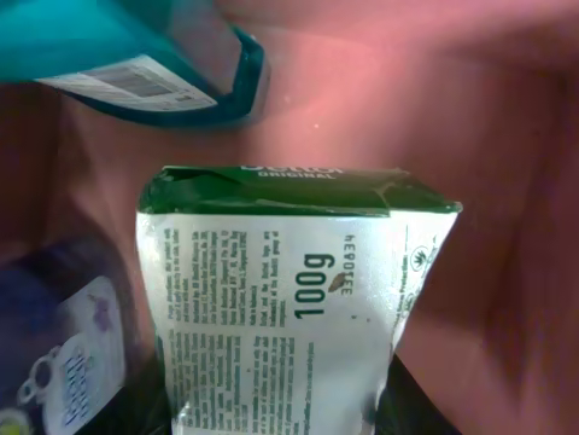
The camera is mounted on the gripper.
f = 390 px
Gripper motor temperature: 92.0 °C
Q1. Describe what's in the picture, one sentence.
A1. A gripper holds a printed white packet with a green end over a pinkish surface, with a teal container at the top left and a dark blue package at the lower left.

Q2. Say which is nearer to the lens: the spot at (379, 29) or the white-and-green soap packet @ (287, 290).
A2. the white-and-green soap packet @ (287, 290)

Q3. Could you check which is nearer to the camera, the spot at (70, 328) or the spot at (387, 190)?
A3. the spot at (387, 190)

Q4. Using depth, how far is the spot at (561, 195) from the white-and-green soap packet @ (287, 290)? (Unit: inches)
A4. ~4.5 inches

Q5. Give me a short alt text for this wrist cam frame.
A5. A green and white packet held by a gripper above a pinkish bin with other packaged items.

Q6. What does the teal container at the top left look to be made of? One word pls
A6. Plastic

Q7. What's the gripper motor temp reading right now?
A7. 92.0 °C

